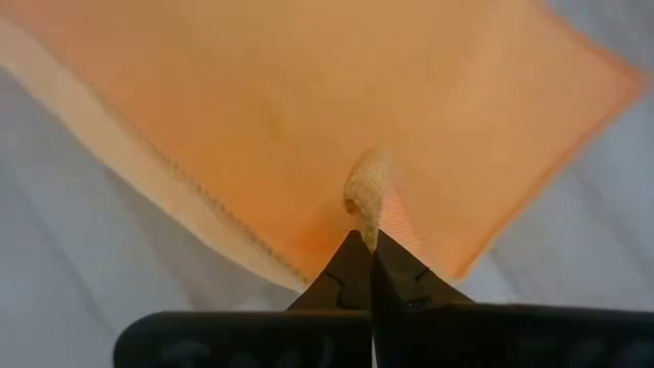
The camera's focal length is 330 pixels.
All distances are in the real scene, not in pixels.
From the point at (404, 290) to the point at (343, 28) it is 16.6 cm.
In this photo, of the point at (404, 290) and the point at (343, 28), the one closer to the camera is the point at (404, 290).
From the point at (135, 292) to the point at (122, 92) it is 11.3 cm.
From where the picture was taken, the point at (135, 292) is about 18.4 cm away.
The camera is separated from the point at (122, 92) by 18.5 cm.
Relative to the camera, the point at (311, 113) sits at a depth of 18.7 cm.
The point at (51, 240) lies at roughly 18.3 cm from the camera.
